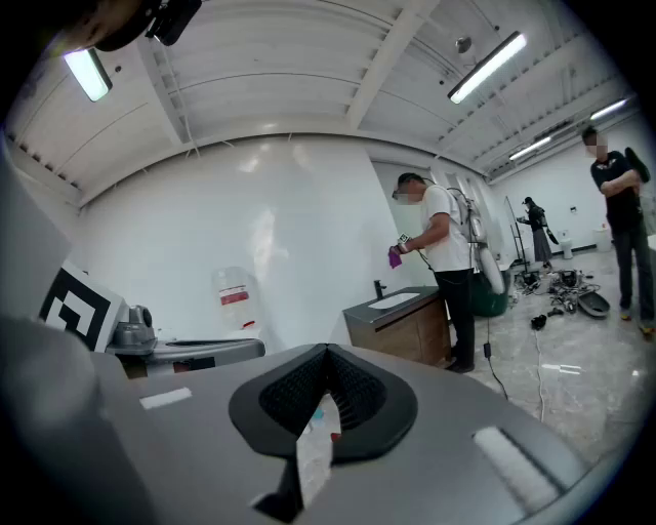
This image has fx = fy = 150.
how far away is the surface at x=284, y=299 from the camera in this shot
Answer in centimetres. 121.8 centimetres
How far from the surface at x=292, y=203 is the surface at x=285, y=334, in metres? 1.130 metres
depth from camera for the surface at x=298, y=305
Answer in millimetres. 1238 millimetres
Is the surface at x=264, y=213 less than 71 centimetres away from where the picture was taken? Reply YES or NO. NO
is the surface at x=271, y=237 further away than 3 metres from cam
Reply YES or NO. NO
